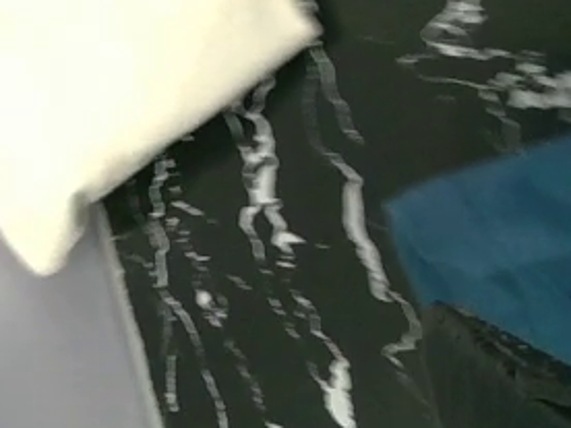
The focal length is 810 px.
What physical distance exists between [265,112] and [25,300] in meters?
0.188

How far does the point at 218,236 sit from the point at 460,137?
0.127 metres

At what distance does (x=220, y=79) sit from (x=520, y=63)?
126mm

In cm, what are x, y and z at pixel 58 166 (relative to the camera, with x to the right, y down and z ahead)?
(-11.3, -2.4, 39.2)

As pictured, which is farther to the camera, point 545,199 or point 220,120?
point 220,120

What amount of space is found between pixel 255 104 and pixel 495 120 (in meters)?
0.112

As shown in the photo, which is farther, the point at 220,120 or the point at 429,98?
the point at 220,120

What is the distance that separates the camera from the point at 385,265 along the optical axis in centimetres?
32.1

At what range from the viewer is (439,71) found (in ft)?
1.005

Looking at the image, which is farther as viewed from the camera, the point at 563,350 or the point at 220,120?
the point at 220,120

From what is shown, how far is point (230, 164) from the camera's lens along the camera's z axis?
0.371m

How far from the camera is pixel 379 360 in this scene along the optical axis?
0.323 metres

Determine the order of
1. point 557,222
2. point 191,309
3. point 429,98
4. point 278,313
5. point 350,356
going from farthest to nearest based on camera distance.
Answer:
point 191,309 → point 278,313 → point 350,356 → point 429,98 → point 557,222

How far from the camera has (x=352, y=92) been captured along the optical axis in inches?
13.02

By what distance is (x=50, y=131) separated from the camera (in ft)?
1.288

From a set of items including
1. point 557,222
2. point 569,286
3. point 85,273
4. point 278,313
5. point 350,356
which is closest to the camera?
point 557,222

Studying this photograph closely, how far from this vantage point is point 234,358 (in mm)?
371

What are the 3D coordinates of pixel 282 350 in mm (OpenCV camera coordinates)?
(-2, 59, 353)

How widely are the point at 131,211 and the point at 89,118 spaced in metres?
0.058

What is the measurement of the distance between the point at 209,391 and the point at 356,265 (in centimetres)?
10.3

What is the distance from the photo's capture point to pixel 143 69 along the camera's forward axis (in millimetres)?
364

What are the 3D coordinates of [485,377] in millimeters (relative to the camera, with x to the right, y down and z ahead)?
(29, 24, 123)

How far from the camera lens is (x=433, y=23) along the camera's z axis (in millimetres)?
308
